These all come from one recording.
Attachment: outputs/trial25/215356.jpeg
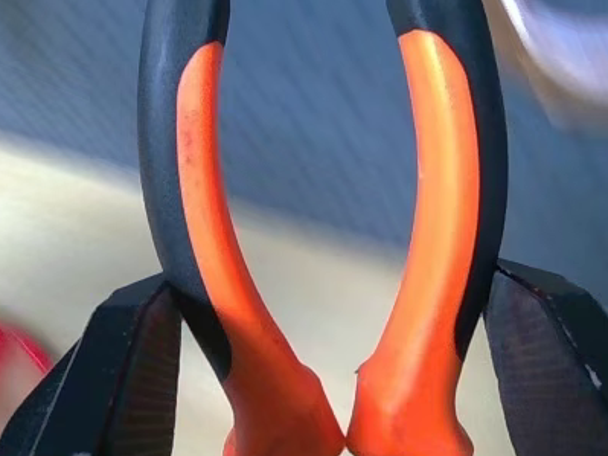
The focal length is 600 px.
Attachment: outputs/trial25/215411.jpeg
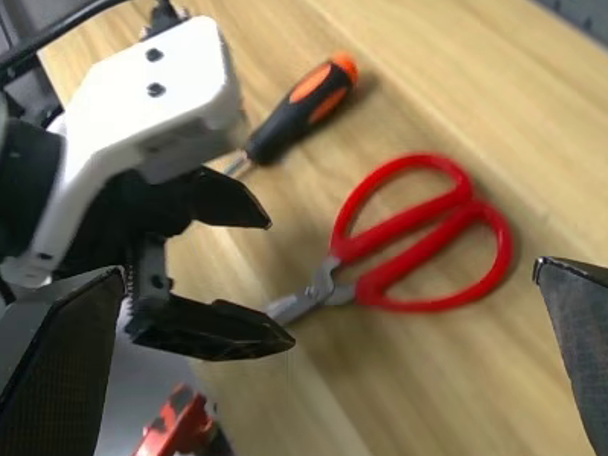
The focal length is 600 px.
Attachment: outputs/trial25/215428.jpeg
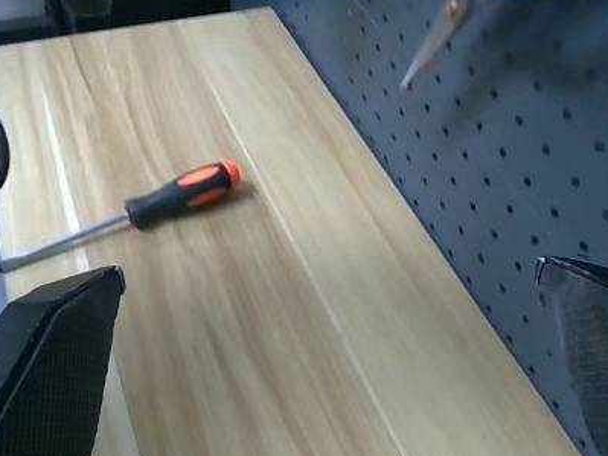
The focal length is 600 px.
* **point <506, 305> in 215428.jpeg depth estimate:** 38 centimeters
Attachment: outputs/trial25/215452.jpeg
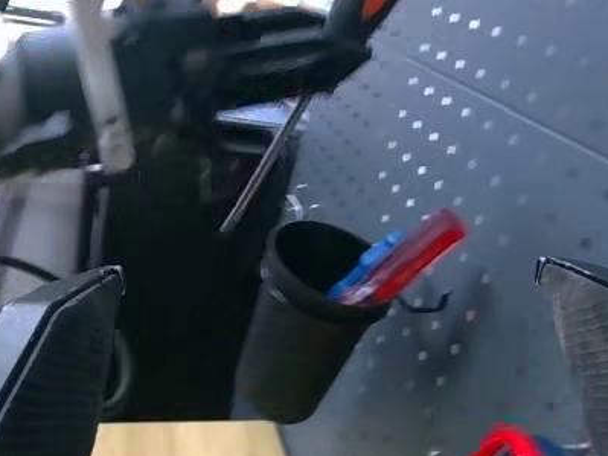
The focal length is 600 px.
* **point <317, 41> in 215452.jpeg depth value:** 24 centimeters
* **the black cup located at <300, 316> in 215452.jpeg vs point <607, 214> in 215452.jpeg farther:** the black cup located at <300, 316> in 215452.jpeg
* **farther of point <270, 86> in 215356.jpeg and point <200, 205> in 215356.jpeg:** point <270, 86> in 215356.jpeg
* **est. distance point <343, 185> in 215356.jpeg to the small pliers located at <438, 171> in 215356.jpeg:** 21 centimeters
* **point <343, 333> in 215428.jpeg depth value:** 38 centimeters
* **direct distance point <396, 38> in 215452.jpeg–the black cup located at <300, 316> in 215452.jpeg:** 22 centimeters
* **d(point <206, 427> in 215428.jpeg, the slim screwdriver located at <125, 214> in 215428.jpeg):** 17 centimeters
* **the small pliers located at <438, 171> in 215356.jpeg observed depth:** 9 centimeters
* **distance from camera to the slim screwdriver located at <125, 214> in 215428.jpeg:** 42 centimeters
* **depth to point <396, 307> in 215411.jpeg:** 30 centimeters
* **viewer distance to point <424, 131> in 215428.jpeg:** 42 centimeters
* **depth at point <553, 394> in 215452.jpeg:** 28 centimeters
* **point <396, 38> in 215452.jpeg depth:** 44 centimeters
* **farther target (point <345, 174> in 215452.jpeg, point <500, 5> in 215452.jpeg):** point <345, 174> in 215452.jpeg
